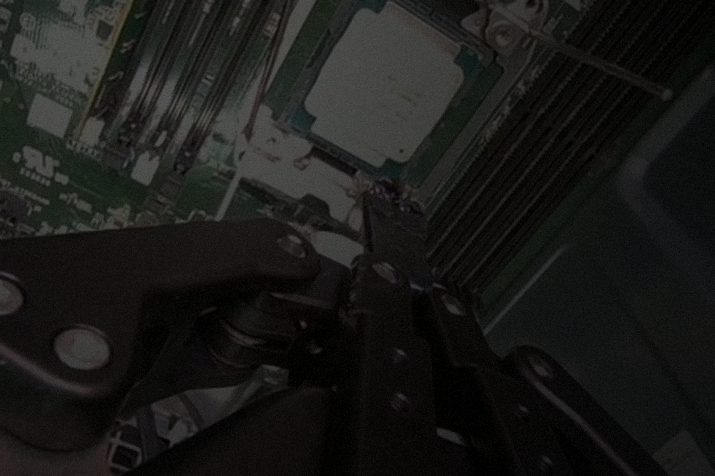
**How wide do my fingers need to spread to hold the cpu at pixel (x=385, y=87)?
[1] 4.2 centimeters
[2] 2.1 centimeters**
1

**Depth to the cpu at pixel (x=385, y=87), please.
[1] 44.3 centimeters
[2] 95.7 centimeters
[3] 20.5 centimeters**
3

